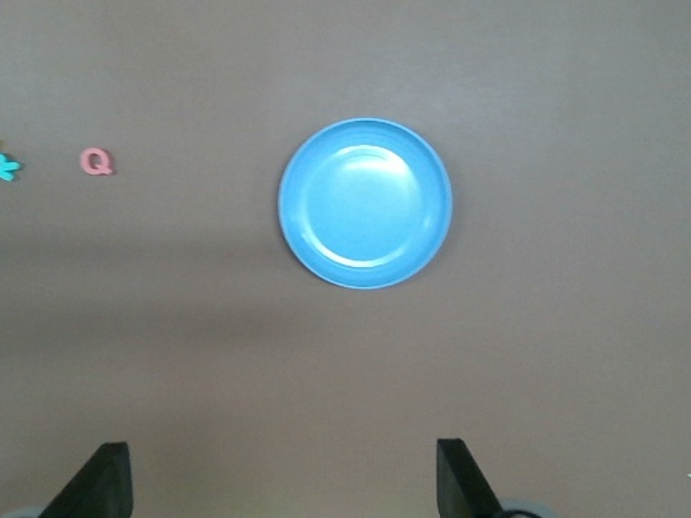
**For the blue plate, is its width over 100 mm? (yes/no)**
Yes

